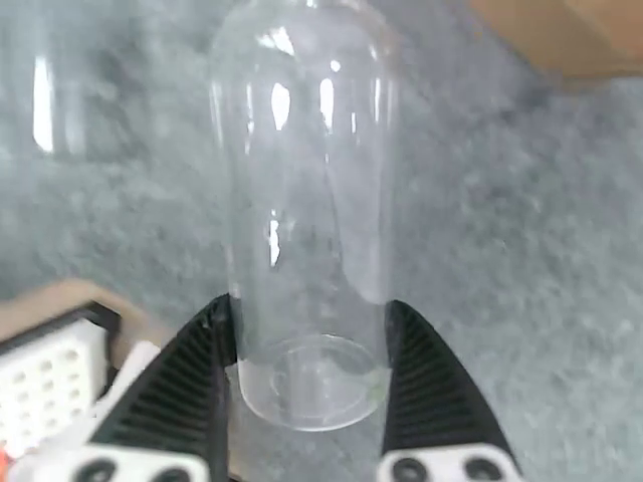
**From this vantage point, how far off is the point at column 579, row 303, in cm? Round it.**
Approximately 21 cm.

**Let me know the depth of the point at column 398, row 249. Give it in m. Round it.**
Around 0.19 m.

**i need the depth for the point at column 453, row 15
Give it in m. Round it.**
I'd say 0.17 m.

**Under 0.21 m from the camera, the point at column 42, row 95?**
Yes.

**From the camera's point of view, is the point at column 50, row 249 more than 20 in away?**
No.

